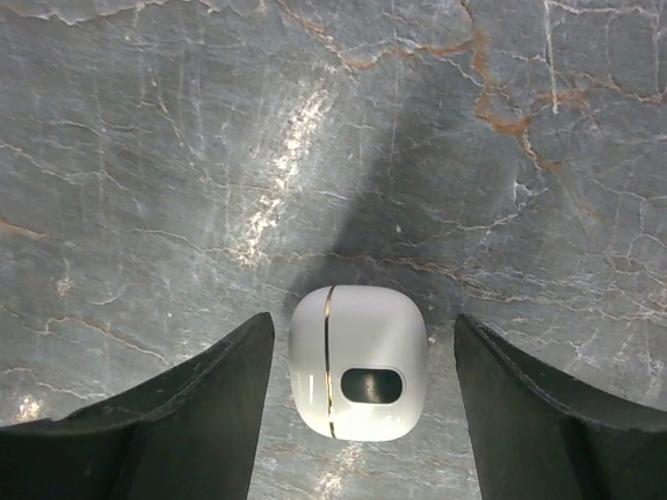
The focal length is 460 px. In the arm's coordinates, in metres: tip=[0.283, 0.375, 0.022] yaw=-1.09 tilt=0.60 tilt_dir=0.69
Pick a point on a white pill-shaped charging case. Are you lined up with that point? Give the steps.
White pill-shaped charging case: at (356, 338)
Where the gripper would land if lowered straight down: (363, 324)
Offset right in the image ≈ 0.001 m
Offset up in the image ≈ 0.002 m
Image right, in the arm's axes = (cos(yaw), sin(yaw)) = (cos(-1.09), sin(-1.09)) = (0.462, -0.887)
Image up, in the arm's axes = (-sin(yaw), cos(yaw)) = (0.887, 0.462)
Move = offset right × image right + offset up × image up = 0.001 × (0.462, -0.887) + 0.002 × (0.887, 0.462) = (0.002, 0.000) m
Target = tip + move = (0.283, 0.375) + (0.002, 0.000) = (0.285, 0.375) m
Length of the move = √(0.002² + 0.000²) = 0.002 m
Lined up (within 0.02 m)? 0.002 < 0.02, so yes
